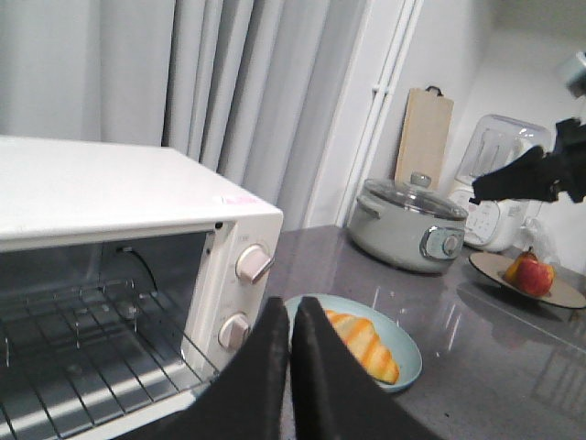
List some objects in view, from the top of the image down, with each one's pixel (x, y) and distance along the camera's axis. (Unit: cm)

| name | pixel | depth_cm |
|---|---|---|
| white curtain | [248, 90] | 80.0 |
| wooden cutting board | [428, 117] | 122.6 |
| silver rice cooker | [408, 226] | 90.1 |
| brown plate | [493, 266] | 105.9 |
| white toaster oven | [131, 277] | 52.7 |
| red apple | [535, 278] | 92.0 |
| orange bread | [359, 335] | 57.8 |
| light blue plate | [406, 353] | 63.1 |

